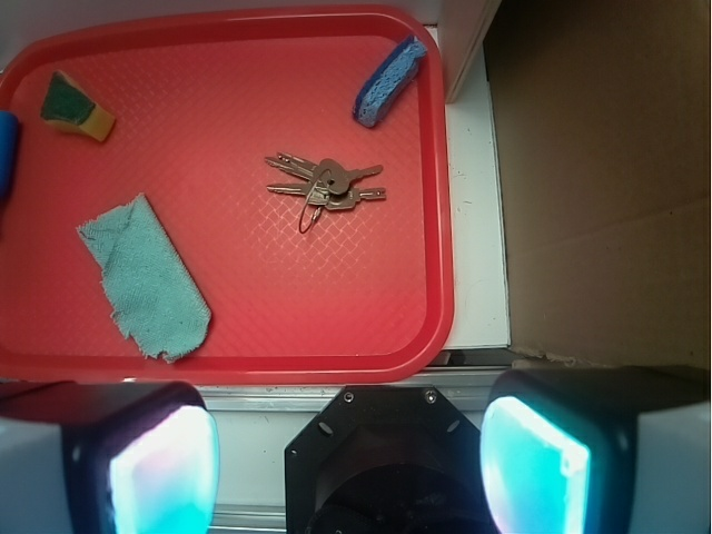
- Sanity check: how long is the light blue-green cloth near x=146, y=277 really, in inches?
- 5.1 inches
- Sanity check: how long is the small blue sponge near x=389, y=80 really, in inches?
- 3.1 inches
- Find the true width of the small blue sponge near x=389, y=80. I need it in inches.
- 1.1 inches
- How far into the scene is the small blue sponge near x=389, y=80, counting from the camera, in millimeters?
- 277 millimeters
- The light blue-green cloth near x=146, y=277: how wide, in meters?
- 0.066 meters
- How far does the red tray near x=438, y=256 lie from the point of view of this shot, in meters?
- 0.278 meters
